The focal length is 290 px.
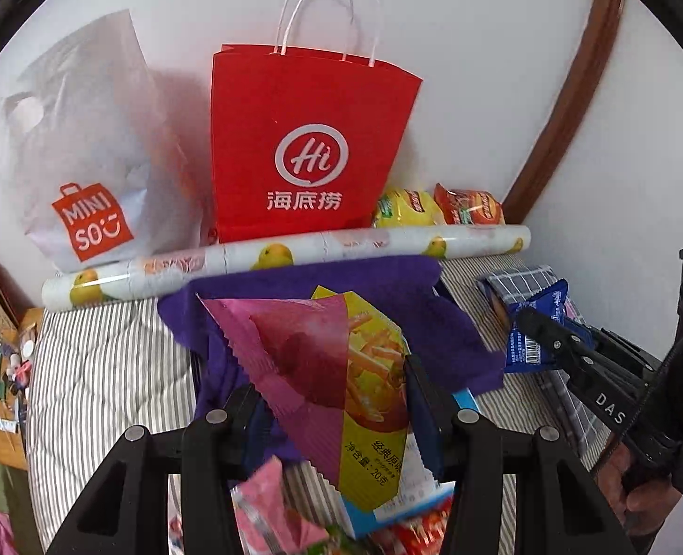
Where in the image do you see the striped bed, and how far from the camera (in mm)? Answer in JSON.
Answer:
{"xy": [103, 375], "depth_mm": 228}

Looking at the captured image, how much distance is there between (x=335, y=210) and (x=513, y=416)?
1.223 ft

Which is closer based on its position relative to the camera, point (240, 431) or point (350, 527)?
point (240, 431)

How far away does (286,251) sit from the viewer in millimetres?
340

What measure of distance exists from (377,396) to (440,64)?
48.9cm

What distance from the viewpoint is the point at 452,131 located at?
0.468 meters

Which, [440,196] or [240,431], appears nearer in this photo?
[240,431]

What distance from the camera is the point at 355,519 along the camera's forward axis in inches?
6.27

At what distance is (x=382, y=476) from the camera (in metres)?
0.088

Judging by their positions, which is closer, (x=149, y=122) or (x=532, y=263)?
(x=149, y=122)

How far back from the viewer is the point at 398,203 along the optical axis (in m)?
0.472

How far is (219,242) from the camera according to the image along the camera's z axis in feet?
1.207

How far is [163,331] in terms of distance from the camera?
289 millimetres

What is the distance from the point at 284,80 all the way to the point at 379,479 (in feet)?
1.026

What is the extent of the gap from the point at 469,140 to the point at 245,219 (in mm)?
455

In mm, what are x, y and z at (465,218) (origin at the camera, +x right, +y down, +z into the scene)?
(253, -121, 540)

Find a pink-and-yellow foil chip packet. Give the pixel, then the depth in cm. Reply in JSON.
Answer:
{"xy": [342, 375], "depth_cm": 9.7}

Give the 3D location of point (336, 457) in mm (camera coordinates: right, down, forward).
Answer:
(-2, 63, 87)

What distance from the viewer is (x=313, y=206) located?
36.9 centimetres
